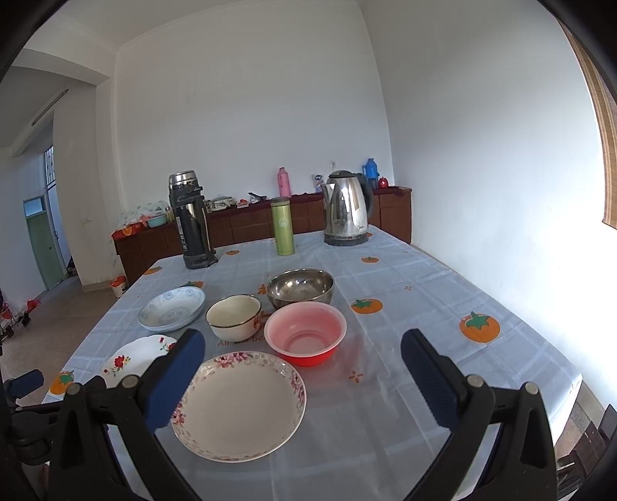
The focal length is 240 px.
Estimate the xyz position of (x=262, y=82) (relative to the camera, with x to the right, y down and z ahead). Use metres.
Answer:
(-0.471, -2.208, 2.222)

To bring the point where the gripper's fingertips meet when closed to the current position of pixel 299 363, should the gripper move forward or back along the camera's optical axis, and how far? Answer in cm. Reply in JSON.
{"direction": "forward", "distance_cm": 17.2}

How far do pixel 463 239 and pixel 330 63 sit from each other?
2591mm

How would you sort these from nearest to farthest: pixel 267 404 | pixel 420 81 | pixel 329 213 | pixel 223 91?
pixel 267 404 < pixel 329 213 < pixel 420 81 < pixel 223 91

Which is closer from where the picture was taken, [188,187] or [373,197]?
[188,187]

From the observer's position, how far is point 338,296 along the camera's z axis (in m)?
0.497

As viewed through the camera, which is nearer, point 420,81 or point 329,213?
point 329,213

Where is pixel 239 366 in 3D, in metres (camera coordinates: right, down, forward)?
(-0.091, 0.150, 0.315)

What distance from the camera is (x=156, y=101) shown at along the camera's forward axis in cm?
210.3

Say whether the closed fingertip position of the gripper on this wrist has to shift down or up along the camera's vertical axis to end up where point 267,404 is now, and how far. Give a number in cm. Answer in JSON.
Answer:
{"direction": "down", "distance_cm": 14.1}

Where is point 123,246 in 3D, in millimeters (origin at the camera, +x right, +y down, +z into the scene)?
(-2192, -214, 2296)

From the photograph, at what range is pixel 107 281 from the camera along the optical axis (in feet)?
9.176

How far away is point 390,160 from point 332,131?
0.839m

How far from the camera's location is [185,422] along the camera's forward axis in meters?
0.218

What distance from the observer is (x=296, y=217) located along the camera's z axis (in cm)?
246.1

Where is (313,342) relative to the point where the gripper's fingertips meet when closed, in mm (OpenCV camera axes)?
(18, 91, 237)

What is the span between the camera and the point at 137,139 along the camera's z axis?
7.377 feet

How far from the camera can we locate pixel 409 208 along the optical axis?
2521mm

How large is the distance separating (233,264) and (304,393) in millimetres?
579

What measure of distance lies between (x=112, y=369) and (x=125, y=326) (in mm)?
196

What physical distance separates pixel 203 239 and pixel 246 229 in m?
1.748

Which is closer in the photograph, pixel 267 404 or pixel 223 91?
pixel 267 404

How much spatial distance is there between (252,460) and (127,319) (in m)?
0.503

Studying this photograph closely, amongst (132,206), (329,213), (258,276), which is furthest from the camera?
(132,206)

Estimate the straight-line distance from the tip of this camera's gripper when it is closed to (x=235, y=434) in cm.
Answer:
20.0

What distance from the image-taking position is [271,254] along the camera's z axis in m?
0.792

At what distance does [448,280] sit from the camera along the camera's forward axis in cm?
48.3
